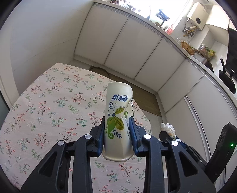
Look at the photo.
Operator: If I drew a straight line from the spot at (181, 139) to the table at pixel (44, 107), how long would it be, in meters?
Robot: Roughly 0.942 meters in a straight line.
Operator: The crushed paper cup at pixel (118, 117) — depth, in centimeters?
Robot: About 8.9 centimeters from the camera.
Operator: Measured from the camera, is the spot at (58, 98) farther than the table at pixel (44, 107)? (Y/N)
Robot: Y.
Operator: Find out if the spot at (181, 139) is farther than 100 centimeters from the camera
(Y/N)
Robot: N.
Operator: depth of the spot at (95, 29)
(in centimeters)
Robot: It's about 72.2 centimeters away.
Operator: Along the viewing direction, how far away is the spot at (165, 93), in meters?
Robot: 1.044 meters or so.
